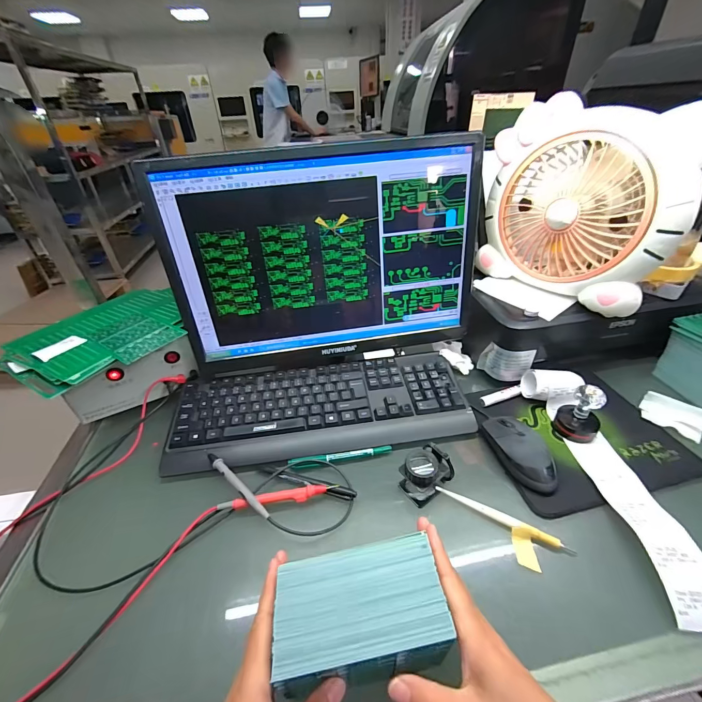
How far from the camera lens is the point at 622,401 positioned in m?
0.511

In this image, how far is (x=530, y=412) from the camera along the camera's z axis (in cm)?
51.4

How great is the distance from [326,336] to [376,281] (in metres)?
0.118

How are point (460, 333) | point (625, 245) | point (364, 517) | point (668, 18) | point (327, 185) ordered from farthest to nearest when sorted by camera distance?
point (668, 18)
point (327, 185)
point (460, 333)
point (625, 245)
point (364, 517)

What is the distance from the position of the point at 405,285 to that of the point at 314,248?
14.9 cm

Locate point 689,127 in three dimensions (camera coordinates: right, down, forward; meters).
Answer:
(0.382, -0.252, 0.376)

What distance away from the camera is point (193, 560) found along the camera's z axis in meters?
0.360

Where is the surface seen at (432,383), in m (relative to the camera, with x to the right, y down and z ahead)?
(0.129, 0.052, 0.525)

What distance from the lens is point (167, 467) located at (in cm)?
44.8

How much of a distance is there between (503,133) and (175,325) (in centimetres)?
57.5

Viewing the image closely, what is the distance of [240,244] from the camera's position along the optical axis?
451 mm

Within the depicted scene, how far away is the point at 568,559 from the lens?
34.6 cm

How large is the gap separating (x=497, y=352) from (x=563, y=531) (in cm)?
25.6

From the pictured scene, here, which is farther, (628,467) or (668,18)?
(668,18)

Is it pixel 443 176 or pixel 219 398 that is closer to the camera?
pixel 443 176

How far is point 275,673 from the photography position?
223 mm

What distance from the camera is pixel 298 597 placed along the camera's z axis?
25.7 centimetres

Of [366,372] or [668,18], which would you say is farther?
[668,18]

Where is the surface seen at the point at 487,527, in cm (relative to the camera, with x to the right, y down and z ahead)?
(15.2, 19.7, 37.3)

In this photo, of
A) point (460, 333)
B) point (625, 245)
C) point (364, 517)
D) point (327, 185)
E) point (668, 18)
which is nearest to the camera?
point (364, 517)

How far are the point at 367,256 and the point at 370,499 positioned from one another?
32.8cm

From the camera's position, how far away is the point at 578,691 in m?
0.276

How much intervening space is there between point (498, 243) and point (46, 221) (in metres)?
0.710
